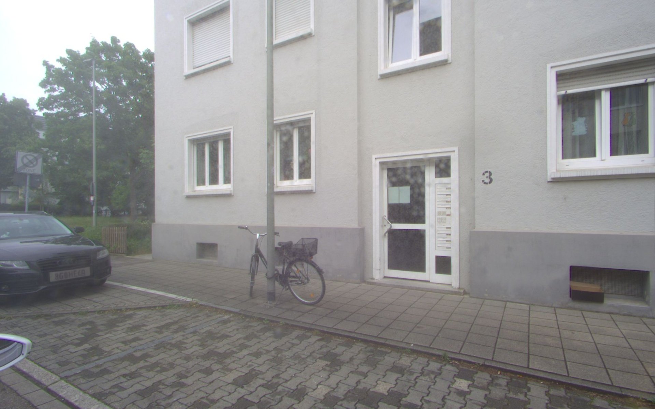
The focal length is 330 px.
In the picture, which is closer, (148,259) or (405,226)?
(405,226)

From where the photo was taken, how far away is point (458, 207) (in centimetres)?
554

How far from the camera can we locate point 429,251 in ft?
19.6

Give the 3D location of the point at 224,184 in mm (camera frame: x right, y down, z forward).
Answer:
(-2637, -651, 8588)

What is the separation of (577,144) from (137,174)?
92.4ft

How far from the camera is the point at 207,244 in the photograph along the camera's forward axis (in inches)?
350

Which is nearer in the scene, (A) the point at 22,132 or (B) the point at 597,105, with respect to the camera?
(B) the point at 597,105

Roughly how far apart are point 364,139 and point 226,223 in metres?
4.01

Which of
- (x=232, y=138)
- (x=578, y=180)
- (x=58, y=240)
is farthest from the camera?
(x=232, y=138)

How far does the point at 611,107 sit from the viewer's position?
457 centimetres

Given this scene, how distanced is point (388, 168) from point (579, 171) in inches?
116

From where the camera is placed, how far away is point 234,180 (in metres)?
8.14

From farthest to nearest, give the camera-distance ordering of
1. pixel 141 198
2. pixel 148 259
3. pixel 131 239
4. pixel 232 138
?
pixel 141 198
pixel 131 239
pixel 148 259
pixel 232 138

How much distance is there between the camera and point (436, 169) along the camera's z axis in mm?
5888

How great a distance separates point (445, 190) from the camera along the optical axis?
19.3 feet

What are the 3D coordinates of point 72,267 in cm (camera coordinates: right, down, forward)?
(-419, 90, 550)

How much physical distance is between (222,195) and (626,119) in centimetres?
776

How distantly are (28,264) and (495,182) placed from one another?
23.8 ft

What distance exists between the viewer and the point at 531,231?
4.87 metres

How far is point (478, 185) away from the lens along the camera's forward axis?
530cm

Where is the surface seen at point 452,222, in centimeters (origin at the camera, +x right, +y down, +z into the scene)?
(215, 20, 578)

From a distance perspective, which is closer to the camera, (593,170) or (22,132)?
(593,170)

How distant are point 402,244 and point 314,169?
229cm
